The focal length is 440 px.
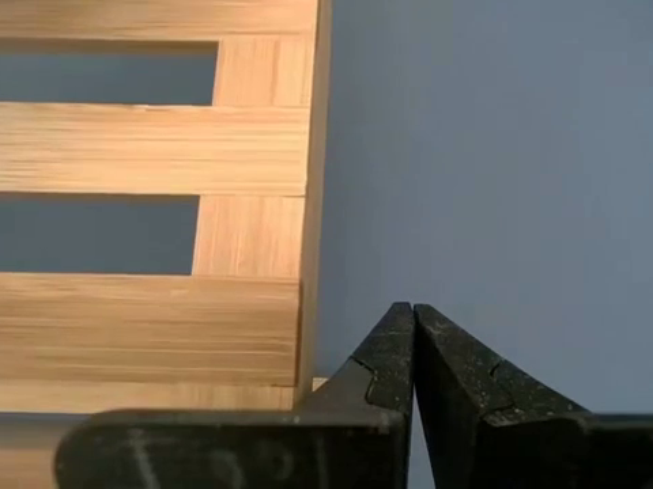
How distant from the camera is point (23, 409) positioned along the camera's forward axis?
0.233 feet

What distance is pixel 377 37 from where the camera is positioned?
0.275 metres

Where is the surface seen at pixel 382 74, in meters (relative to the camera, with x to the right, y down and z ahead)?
(0.035, -0.105, 0.270)

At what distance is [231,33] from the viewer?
0.081 metres

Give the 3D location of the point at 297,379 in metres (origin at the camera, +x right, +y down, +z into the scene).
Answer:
(-0.004, 0.021, 0.068)

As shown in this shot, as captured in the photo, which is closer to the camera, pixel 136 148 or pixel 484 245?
pixel 136 148

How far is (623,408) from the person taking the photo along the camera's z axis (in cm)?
21.6

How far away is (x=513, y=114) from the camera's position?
25.2 centimetres

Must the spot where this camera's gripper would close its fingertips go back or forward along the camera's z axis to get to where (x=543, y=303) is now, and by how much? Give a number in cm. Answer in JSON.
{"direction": "forward", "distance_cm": 12.1}

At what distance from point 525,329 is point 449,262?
0.178ft

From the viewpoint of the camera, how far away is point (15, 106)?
0.268 feet

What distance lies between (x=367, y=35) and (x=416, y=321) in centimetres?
23.6

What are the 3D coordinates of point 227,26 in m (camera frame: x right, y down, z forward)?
(-0.018, -0.039, 0.082)

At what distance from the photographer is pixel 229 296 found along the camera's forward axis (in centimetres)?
7.0

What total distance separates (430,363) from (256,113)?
0.053 m

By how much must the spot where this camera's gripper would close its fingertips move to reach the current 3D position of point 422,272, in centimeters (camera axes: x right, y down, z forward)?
(3.2, -0.4, 13.5)

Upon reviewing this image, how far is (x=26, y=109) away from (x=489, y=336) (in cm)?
21.7

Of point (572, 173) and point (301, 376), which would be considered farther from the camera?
point (572, 173)

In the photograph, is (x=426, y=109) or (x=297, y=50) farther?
(x=426, y=109)

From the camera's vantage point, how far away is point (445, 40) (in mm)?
269

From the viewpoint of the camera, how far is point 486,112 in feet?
0.838

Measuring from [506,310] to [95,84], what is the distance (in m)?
0.281

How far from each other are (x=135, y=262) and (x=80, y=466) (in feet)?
0.803

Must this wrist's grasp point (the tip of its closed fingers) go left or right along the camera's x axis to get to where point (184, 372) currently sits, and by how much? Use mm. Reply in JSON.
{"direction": "left", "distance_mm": 43}

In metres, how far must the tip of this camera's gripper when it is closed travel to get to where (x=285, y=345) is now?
0.049
